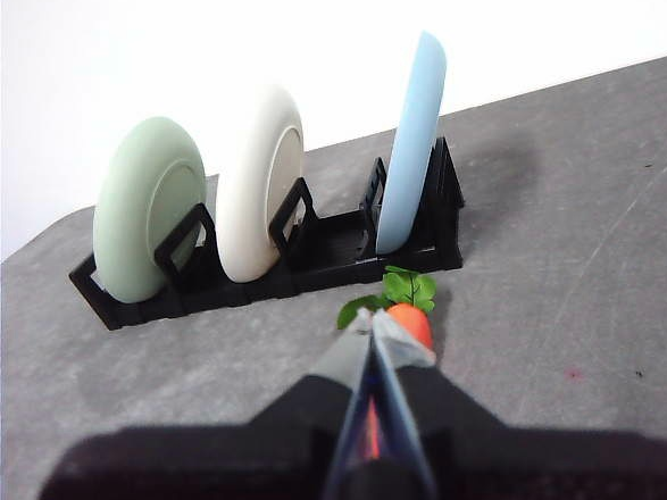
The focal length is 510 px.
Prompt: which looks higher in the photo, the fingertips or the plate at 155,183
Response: In the photo, the plate at 155,183 appears higher than the fingertips.

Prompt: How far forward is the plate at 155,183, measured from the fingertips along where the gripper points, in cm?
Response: 34.6 centimetres or so.

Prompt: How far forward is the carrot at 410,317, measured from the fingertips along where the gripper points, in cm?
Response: 19.9 centimetres or so.

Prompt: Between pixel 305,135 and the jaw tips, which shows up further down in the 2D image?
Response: The jaw tips are further down in the 2D image.

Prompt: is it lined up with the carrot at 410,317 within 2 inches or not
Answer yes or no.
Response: no

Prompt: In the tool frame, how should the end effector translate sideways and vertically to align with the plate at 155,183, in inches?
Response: Move 7.9 inches to the left and 2.4 inches down.

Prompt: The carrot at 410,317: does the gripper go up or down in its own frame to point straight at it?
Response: It's down in the gripper's frame.

